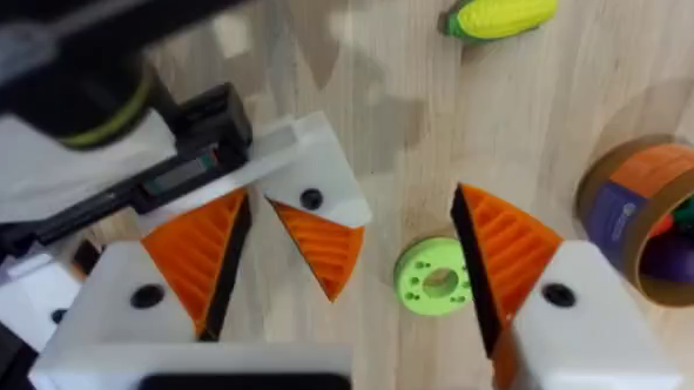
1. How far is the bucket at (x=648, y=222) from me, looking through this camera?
34.9 centimetres
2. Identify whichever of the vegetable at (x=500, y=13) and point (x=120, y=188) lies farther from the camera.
the vegetable at (x=500, y=13)
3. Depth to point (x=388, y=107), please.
36.9 centimetres
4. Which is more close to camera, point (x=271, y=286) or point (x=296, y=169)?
point (x=296, y=169)
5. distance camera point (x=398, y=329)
48.7 centimetres
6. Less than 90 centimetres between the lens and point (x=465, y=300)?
yes
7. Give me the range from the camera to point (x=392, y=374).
51.8 centimetres
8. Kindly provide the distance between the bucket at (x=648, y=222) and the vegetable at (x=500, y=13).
20.5 centimetres
